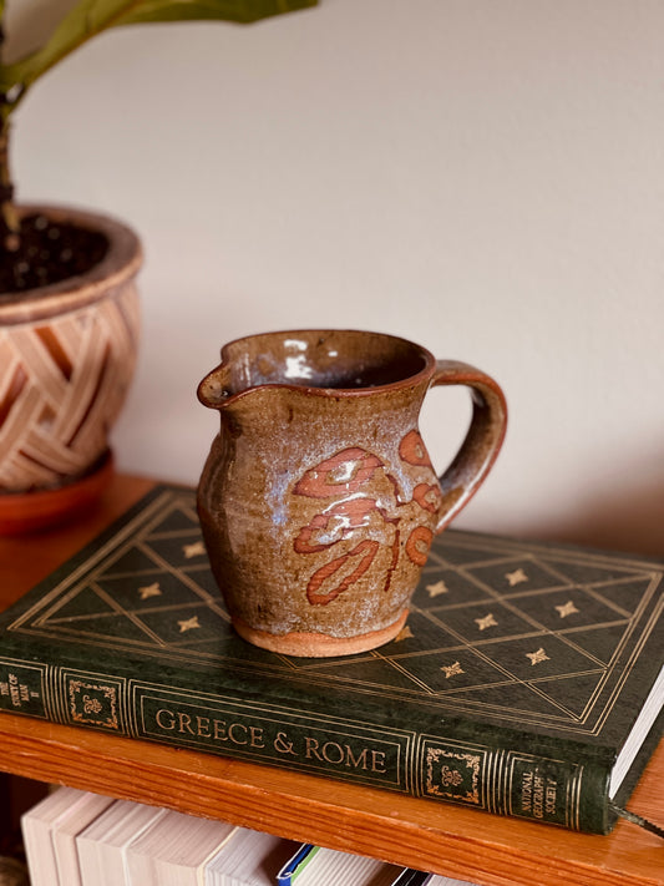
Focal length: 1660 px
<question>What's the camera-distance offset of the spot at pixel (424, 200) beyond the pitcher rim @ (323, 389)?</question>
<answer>I'd say 16.8 cm.</answer>
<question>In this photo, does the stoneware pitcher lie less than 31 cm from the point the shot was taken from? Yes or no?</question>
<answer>no</answer>
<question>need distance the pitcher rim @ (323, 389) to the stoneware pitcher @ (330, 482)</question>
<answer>Somewhere around 3.7 cm.</answer>
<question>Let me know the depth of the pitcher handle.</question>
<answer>It's 68.6 cm away.</answer>
